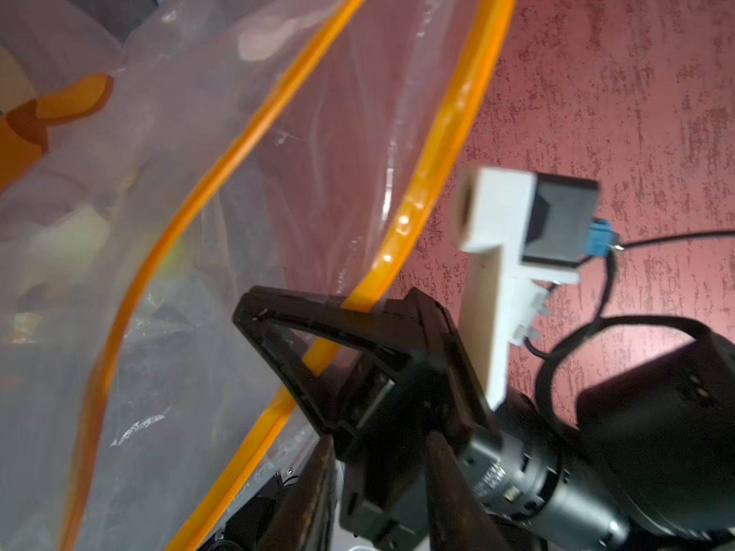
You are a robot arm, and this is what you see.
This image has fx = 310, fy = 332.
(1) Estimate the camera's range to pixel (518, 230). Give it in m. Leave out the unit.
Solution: 0.118
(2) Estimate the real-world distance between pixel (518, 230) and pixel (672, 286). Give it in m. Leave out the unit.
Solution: 0.569
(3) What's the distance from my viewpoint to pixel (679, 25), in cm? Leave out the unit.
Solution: 42.2
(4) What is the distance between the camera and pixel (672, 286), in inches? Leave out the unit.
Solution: 18.9
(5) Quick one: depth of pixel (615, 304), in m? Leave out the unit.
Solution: 0.510
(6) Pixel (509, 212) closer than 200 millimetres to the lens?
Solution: yes
